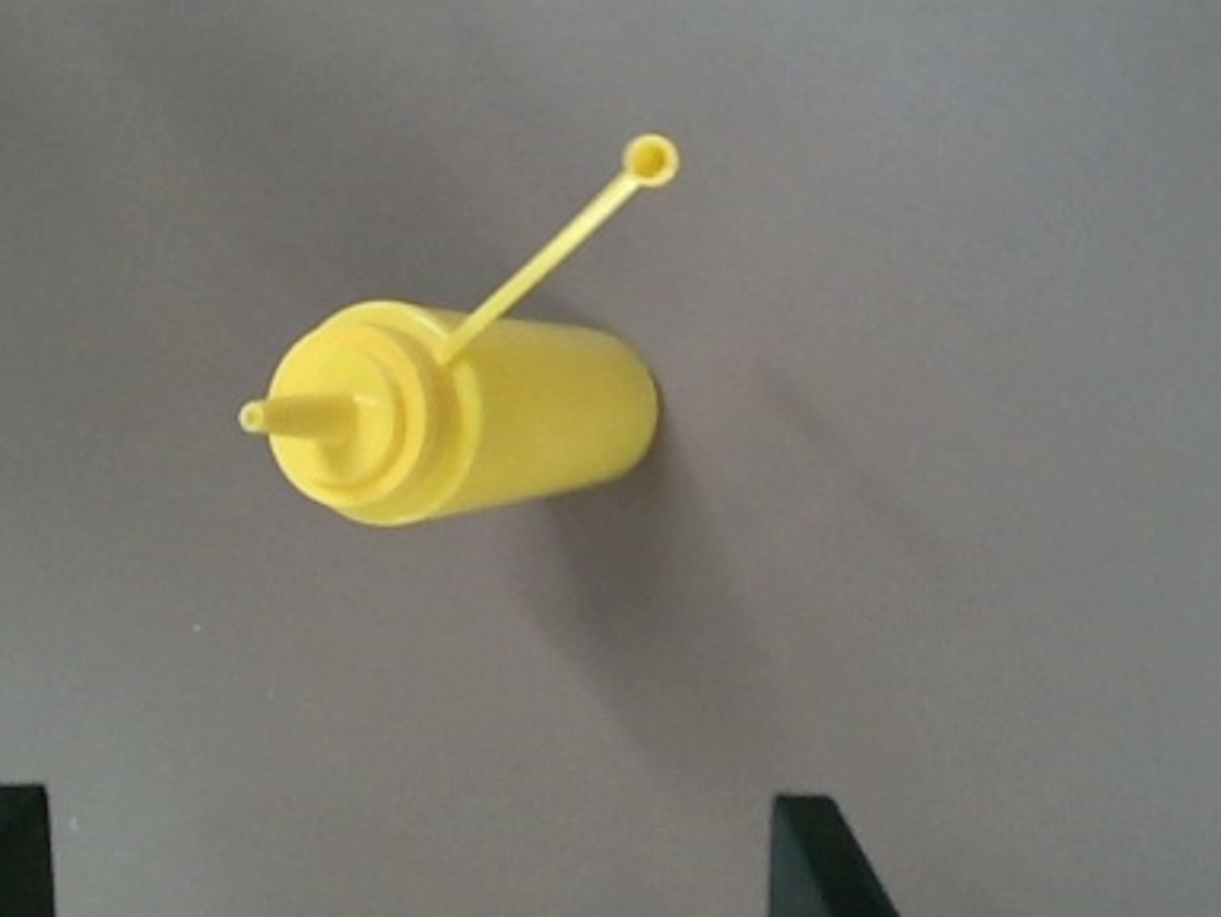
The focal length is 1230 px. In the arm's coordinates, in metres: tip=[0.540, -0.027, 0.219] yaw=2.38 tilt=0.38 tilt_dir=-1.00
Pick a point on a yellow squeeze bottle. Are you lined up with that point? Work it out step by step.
Yellow squeeze bottle: at (407, 414)
Going straight down, the gripper lands at: (725, 552)
Offset right in the picture ≈ -0.037 m
Offset up in the picture ≈ 0.049 m
Picture right, in the arm's axes = (cos(yaw), sin(yaw)) = (cos(2.38), sin(2.38)) = (-0.724, 0.690)
Picture up, in the arm's axes = (-sin(yaw), cos(yaw)) = (-0.690, -0.724)
Move = offset right · picture right + offset up · picture up = -0.037 · (-0.724, 0.690) + 0.049 · (-0.690, -0.724) = (-0.007, -0.061) m
New position = tip + move = (0.540, -0.027) + (-0.007, -0.061) = (0.533, -0.088) m
Length of the move = √((-0.007)² + (-0.061)²) = 0.061 m
Lined up (within 0.02 m)? 0.061 ≥ 0.02, so no
